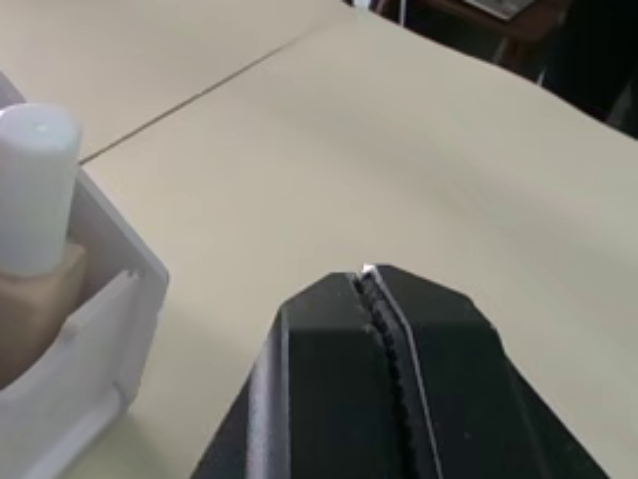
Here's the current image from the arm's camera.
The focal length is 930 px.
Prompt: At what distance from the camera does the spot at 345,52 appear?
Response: 64 centimetres.

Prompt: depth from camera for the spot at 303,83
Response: 59 centimetres.

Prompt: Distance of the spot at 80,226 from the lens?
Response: 29 centimetres.

